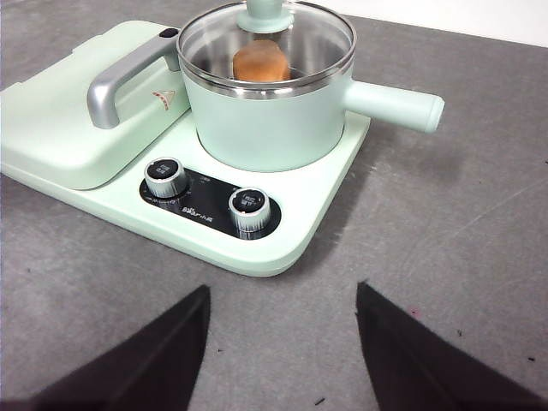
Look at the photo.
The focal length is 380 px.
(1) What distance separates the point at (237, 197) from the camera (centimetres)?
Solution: The point at (237, 197) lies at roughly 31.4 cm from the camera.
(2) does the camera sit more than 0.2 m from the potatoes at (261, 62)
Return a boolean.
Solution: true
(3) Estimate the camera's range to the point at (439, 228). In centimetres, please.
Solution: The point at (439, 228) has a depth from the camera of 38.0 cm.
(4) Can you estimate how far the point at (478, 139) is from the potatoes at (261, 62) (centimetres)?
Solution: Measured point to point, the potatoes at (261, 62) and the point at (478, 139) are 28.9 cm apart.
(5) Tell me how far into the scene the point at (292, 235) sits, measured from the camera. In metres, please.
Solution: The z-distance from the camera to the point at (292, 235) is 0.311 m.
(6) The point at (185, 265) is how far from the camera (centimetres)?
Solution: In camera coordinates, the point at (185, 265) has a depth of 35.9 cm.
